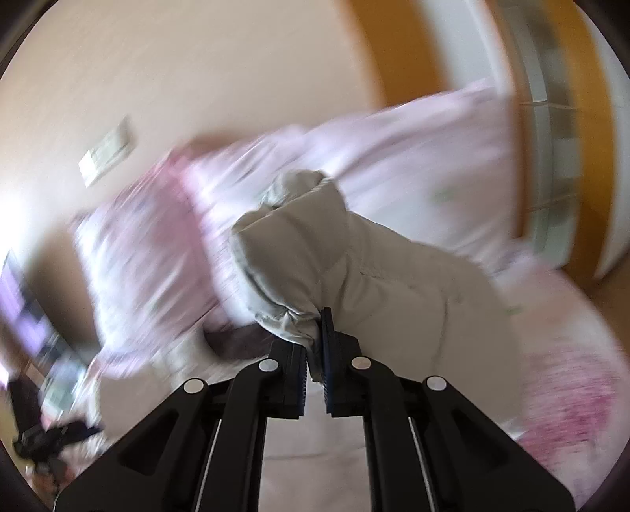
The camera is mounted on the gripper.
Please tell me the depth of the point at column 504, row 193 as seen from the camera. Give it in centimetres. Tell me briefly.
30.8cm, roughly.
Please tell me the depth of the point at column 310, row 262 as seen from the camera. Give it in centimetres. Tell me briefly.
11.0cm, roughly.
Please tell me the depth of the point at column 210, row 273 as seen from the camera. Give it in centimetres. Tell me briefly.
47.5cm, roughly.
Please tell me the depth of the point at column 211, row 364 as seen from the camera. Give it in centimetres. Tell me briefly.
34.1cm, roughly.
